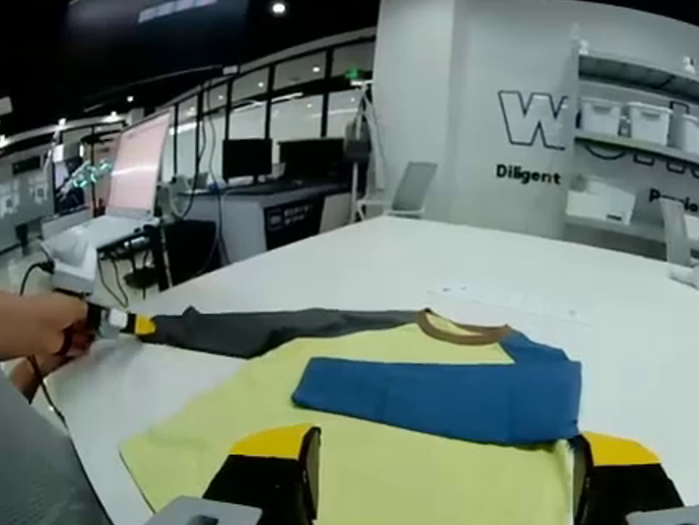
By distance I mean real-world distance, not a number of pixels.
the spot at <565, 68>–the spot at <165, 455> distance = 3.00 m.
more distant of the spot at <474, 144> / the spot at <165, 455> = The spot at <474, 144>.
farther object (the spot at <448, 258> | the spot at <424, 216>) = The spot at <424, 216>.
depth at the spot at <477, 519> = 0.18 m.
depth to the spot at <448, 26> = 2.16 m.
